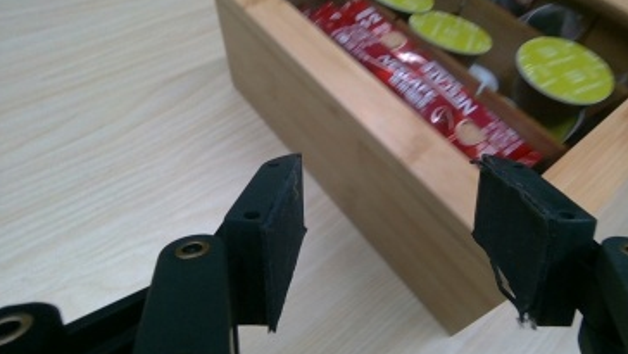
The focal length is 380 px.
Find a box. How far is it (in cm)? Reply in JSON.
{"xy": [397, 178], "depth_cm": 16.2}
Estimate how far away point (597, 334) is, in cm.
6.7
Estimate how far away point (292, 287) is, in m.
0.20
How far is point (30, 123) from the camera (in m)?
0.25
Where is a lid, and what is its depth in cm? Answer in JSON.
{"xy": [566, 73], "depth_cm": 20.3}
